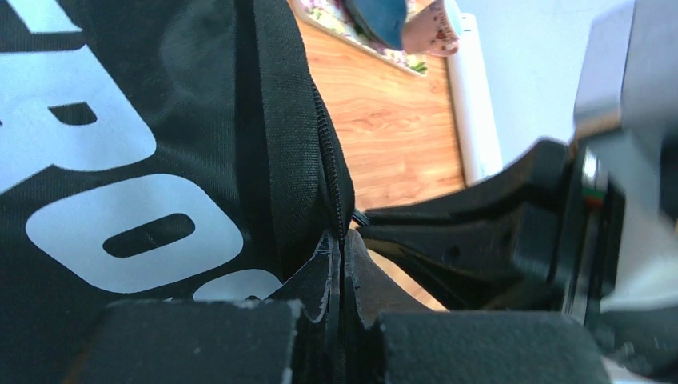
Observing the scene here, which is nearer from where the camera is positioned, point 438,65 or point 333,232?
point 333,232

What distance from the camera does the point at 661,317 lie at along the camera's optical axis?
10.9 cm

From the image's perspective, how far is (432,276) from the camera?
0.179m

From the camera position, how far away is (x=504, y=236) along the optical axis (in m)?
0.116

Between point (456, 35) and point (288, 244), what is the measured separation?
510 mm

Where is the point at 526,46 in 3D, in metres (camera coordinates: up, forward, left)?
(0.317, 0.728, -0.386)

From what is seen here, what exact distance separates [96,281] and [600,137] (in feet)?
0.631

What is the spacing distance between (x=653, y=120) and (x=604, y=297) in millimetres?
60

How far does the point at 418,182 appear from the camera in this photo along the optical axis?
52.9 cm

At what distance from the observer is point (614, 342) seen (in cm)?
12.1

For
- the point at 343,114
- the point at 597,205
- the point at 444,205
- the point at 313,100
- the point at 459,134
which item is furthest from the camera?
the point at 459,134

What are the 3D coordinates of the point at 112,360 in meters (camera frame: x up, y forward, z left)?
(-0.014, 0.030, 0.020)

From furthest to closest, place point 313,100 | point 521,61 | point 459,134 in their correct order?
point 521,61, point 459,134, point 313,100

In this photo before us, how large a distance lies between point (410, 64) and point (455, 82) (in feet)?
0.481

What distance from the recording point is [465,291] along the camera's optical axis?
16.4cm

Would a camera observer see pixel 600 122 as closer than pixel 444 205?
Yes

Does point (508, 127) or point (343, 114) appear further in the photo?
point (508, 127)

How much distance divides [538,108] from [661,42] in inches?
30.45

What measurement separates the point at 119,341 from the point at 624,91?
0.293ft

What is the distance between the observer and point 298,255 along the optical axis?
0.451 feet

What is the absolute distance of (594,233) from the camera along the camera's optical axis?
108 mm

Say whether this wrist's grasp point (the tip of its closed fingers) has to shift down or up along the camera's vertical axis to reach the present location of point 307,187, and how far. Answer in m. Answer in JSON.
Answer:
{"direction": "up", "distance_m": 0.020}

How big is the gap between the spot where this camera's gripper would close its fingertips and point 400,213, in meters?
0.046

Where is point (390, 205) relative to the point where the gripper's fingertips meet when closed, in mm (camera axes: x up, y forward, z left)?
(5, 313, -62)

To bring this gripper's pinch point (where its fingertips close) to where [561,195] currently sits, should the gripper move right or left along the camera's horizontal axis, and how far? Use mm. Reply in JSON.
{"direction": "right", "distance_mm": 73}

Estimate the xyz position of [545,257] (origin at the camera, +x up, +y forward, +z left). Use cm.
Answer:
(-1.9, 10.5, -6.1)

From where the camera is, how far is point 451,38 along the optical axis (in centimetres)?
52.9
